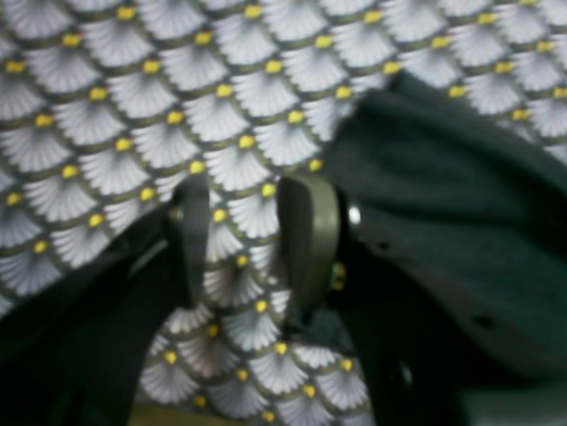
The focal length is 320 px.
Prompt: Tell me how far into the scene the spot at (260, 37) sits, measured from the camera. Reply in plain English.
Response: The depth is 6.3 inches.

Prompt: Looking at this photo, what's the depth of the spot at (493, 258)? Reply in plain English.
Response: It's roughly 7.2 inches from the lens.

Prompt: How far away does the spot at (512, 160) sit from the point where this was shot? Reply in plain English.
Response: Estimated at 6.5 inches.

